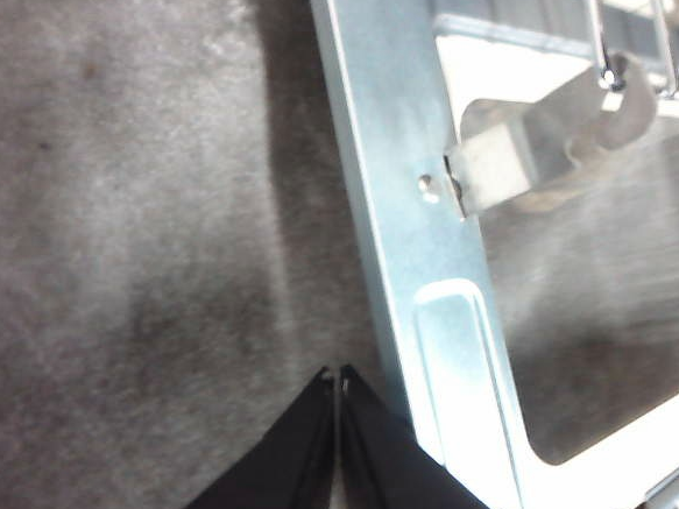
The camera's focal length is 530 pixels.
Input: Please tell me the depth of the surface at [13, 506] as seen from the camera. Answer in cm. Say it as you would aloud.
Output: ten centimetres
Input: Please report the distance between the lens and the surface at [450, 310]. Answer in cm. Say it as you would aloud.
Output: eleven centimetres
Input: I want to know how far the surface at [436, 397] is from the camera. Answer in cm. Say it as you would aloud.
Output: ten centimetres
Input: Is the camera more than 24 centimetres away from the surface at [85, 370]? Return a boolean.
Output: false
